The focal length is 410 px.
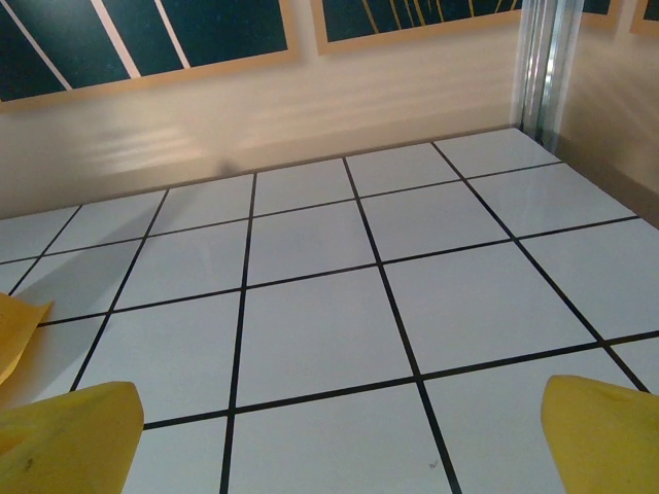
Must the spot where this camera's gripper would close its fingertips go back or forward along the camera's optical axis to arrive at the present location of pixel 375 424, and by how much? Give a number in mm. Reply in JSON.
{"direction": "forward", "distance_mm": 104}

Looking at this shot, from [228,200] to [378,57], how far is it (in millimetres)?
223

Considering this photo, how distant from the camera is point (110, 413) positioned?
8.3cm

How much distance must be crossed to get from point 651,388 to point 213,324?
24.3 centimetres

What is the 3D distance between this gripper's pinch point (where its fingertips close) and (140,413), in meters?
0.047

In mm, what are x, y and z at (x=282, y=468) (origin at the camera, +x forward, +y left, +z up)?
(186, 21, -100)

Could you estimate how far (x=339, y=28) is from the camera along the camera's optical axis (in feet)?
1.378

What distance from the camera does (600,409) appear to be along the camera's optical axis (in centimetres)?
7.3

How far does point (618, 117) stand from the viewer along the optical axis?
14.36 inches

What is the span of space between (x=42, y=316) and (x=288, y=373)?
0.202 m

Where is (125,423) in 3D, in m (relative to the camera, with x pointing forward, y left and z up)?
(0.088, 0.045, -0.038)

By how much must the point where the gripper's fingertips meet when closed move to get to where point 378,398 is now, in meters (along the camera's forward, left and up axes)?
(0.115, -0.023, -0.041)

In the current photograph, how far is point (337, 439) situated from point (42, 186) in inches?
18.47

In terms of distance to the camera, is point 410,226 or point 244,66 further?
point 244,66

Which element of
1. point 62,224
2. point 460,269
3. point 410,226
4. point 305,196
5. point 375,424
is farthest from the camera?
point 62,224

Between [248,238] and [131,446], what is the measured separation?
0.877 ft

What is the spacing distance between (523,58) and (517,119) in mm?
67

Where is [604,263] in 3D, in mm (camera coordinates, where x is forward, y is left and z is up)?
(263, -180, -8)

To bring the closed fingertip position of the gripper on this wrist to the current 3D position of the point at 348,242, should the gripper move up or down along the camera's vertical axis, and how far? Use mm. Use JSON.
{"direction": "up", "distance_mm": 42}

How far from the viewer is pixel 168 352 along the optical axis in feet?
0.835

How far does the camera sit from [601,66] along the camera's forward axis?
37.8cm

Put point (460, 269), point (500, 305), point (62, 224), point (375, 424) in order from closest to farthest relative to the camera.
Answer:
point (375, 424)
point (500, 305)
point (460, 269)
point (62, 224)

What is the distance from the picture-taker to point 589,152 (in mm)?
407

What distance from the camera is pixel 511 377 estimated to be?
0.678 ft

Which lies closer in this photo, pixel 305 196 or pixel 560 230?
pixel 560 230

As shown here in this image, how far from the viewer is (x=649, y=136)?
1.093 ft

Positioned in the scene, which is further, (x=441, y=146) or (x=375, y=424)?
(x=441, y=146)
